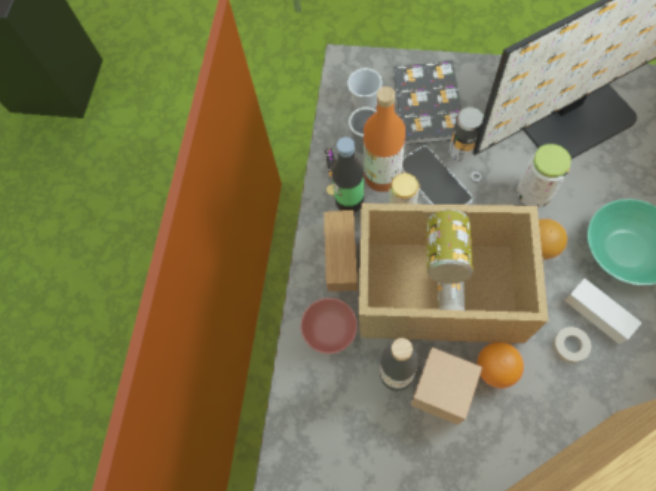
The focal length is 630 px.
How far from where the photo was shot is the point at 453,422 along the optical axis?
1127 millimetres

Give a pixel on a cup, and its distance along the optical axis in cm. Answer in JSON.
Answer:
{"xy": [364, 86], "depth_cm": 137.2}

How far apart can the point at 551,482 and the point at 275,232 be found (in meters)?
1.422

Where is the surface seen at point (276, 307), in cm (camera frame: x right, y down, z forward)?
(-16.7, 20.1, 206.8)

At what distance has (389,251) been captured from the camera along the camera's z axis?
1.257m

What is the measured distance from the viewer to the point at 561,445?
1118 mm

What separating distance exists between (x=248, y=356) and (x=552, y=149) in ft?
3.859

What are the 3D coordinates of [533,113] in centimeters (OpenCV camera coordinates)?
(39.4, -25.4, 120.8)

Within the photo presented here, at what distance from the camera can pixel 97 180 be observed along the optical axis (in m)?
2.278

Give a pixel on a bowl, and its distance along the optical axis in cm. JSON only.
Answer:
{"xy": [328, 325], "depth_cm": 121.1}

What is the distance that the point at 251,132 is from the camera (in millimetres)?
1703

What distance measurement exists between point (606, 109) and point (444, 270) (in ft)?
1.919

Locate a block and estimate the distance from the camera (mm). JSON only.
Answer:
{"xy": [603, 312], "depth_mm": 1150}

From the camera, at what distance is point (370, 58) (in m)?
1.428

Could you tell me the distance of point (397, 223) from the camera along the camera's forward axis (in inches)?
45.65

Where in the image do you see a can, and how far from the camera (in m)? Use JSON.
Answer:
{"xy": [448, 246], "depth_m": 1.047}

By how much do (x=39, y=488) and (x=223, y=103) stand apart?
1.320 m

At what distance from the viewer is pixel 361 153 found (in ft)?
4.402
